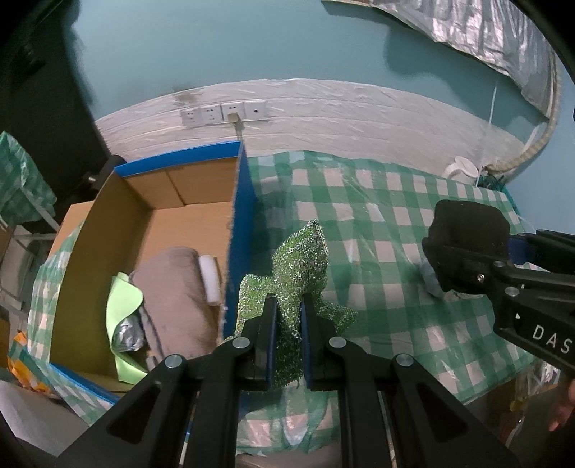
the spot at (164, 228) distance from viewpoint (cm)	33
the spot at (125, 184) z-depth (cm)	29
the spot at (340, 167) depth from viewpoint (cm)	36
